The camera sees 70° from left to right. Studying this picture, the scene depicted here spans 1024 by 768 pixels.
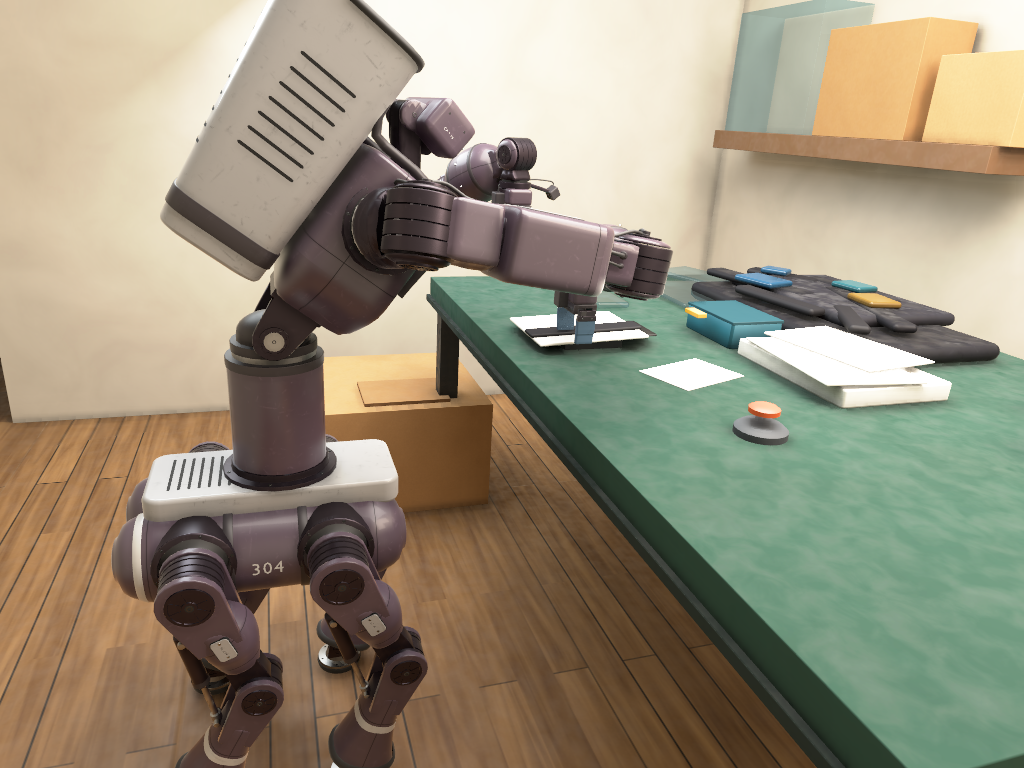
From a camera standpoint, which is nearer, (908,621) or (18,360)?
(908,621)

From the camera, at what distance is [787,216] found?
293.8 centimetres

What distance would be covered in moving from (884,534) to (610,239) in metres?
0.534

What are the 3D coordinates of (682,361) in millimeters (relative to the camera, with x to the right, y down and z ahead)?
(369, -49, 1578)

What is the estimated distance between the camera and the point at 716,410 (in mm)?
1321

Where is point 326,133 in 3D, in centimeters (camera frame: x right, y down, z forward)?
(-26.0, -35.1, 102.0)

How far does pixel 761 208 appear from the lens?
3090 mm

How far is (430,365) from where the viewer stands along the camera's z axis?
2638 mm

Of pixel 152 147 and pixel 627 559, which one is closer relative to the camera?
pixel 627 559

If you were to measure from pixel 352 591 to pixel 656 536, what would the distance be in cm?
51.1

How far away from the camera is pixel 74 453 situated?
261.0cm

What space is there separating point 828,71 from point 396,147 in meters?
1.862

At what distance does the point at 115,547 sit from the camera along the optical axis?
1.190 metres

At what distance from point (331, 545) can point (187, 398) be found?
2085mm

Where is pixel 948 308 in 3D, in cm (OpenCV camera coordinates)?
(135.3, -23.4, 225.9)

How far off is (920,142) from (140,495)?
218.7 cm

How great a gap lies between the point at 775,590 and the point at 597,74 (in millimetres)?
2700

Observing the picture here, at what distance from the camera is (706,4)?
3.079 m

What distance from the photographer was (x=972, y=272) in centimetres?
217.5

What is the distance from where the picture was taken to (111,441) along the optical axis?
106.99 inches

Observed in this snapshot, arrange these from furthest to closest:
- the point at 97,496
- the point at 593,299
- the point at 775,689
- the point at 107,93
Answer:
the point at 107,93 > the point at 97,496 > the point at 593,299 > the point at 775,689

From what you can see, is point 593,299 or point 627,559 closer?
point 593,299

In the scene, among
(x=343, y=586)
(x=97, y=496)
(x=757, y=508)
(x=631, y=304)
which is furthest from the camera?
(x=97, y=496)
